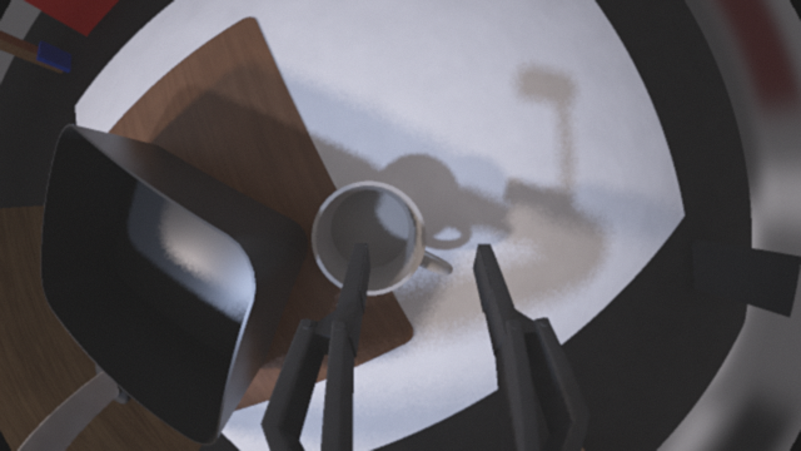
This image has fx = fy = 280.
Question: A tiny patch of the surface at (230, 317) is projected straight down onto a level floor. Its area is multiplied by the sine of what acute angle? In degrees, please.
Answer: 90

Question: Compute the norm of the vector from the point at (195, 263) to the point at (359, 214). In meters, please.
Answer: 0.202

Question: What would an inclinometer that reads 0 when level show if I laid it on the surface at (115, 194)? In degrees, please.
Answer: 90

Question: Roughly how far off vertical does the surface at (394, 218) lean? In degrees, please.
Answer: 90

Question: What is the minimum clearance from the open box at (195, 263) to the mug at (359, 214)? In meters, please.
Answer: 0.023

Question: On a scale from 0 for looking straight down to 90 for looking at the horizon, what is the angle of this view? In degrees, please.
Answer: 7

